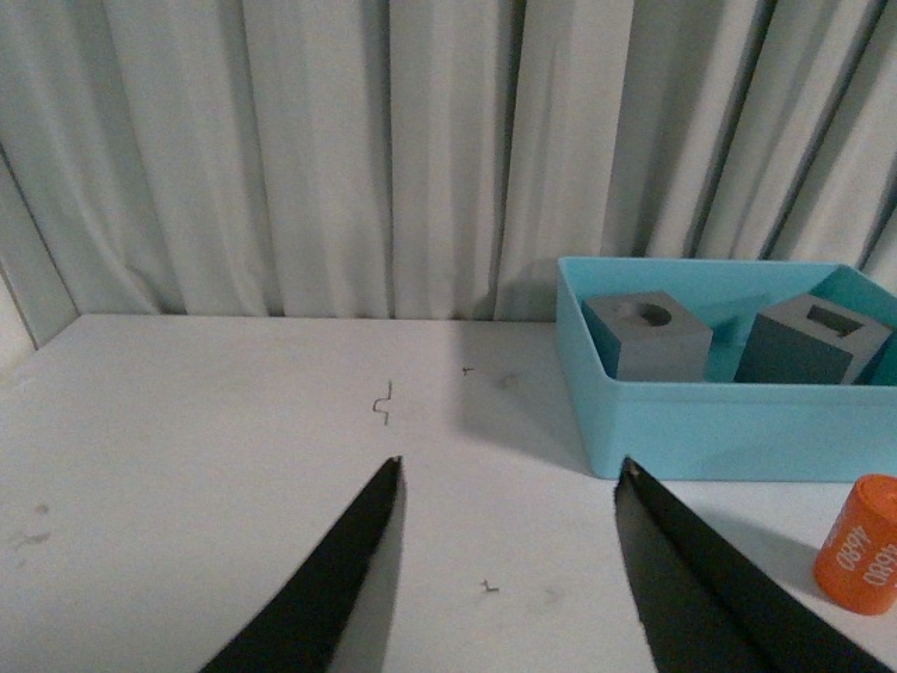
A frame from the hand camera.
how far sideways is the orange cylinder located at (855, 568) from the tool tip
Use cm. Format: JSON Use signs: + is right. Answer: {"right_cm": 24.4}
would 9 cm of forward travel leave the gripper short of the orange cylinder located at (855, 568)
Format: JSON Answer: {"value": true}
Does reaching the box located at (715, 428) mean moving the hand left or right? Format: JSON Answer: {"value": "right"}
